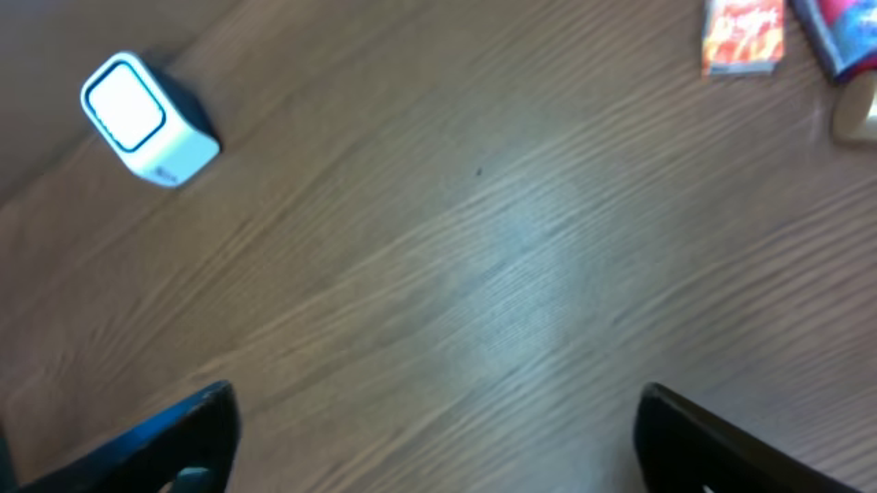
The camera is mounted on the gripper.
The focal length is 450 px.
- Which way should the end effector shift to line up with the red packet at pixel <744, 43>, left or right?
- Right.
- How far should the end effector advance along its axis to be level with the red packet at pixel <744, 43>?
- 0.318 m.
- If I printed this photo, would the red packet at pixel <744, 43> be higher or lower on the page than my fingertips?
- Higher.
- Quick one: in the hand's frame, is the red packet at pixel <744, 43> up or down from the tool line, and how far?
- Up: 0.072 m.
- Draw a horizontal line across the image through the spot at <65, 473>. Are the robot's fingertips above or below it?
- Above.
